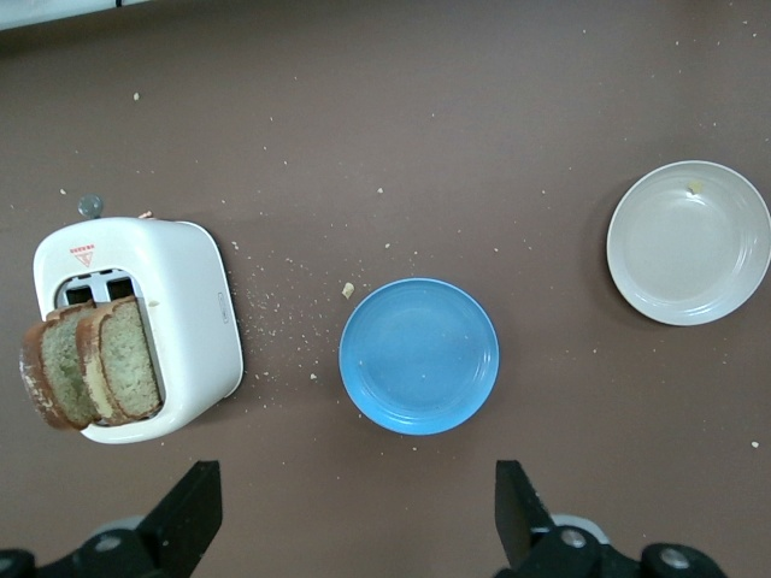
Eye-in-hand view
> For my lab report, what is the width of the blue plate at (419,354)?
19.8 centimeters.
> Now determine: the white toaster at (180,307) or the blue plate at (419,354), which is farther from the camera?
The blue plate.
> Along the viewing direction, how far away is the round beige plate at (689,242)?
56.4 centimeters.
